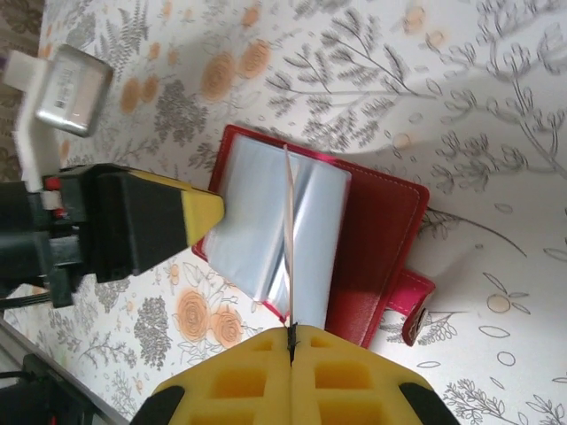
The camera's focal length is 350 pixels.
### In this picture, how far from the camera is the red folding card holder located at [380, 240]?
174 millimetres.

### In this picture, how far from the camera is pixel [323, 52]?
220 millimetres.

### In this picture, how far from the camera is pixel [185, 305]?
281 millimetres.

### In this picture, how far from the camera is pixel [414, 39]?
184 millimetres.

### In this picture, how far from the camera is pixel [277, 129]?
238 millimetres.

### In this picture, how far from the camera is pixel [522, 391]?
141 millimetres.

